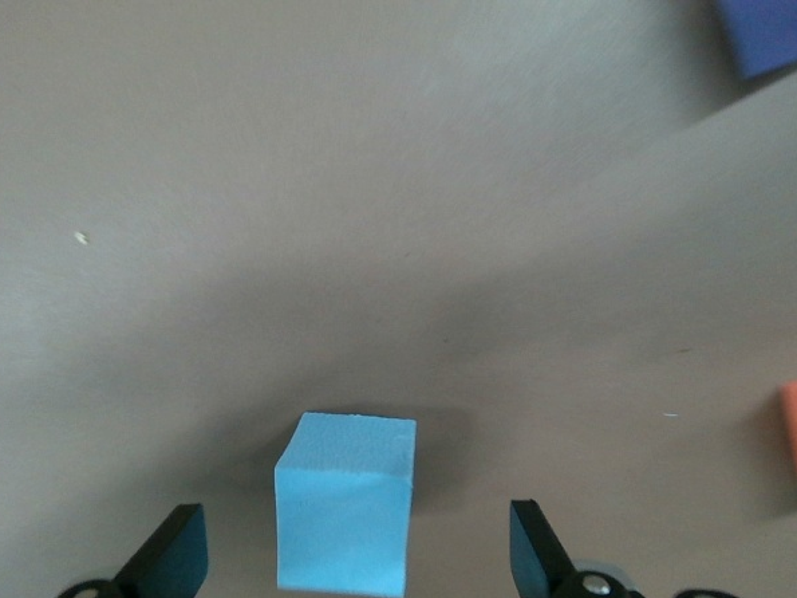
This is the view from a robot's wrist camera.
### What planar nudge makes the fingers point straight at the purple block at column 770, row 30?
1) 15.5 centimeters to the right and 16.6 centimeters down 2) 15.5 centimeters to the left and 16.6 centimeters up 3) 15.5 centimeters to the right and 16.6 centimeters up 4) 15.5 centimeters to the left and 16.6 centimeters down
3

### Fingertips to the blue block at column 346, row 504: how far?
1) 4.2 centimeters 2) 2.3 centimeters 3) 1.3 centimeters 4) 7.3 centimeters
1

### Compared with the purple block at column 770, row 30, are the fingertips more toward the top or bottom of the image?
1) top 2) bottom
2

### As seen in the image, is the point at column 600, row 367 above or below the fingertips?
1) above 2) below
1

